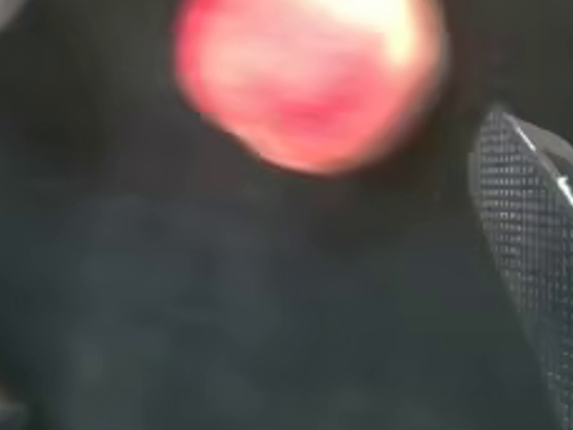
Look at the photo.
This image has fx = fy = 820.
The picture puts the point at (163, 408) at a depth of 26.5 cm.
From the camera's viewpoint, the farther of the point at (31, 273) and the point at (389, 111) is the point at (31, 273).
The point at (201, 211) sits 26.8 cm from the camera.
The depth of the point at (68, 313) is 26.2 cm.
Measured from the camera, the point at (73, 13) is 26.4 cm away.
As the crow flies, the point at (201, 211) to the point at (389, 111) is 7.5 cm.
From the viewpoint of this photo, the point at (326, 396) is 27.2 cm away.
